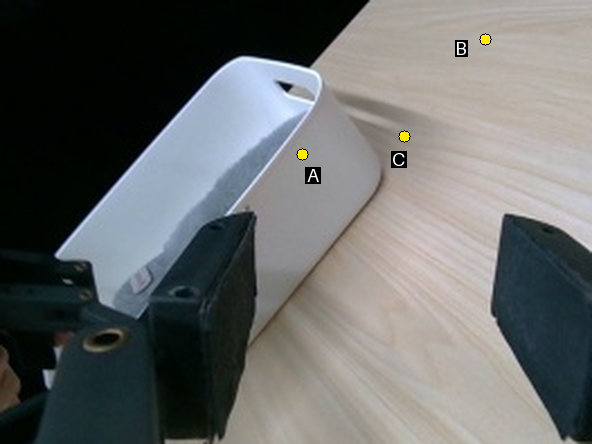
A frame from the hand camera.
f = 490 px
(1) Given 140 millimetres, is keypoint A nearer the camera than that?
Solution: no
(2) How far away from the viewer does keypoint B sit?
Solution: 398 millimetres
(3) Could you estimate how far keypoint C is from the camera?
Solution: 393 millimetres
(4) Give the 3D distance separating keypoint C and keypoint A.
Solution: 115 millimetres
